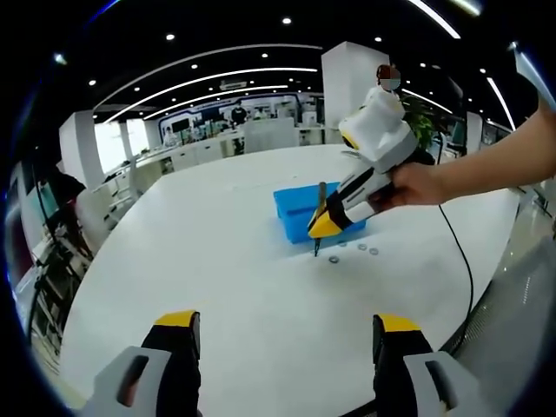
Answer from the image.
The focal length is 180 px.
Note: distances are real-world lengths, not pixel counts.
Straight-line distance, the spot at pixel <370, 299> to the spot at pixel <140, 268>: 42.2 cm.
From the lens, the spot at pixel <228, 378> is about 13.9 cm away.
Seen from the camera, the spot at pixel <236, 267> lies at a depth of 28.4 cm.
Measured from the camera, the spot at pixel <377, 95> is 13.0 cm away.
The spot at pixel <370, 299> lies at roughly 21.4 cm from the camera.
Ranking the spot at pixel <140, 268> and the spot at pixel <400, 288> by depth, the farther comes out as the spot at pixel <140, 268>.
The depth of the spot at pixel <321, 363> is 15.3 cm.
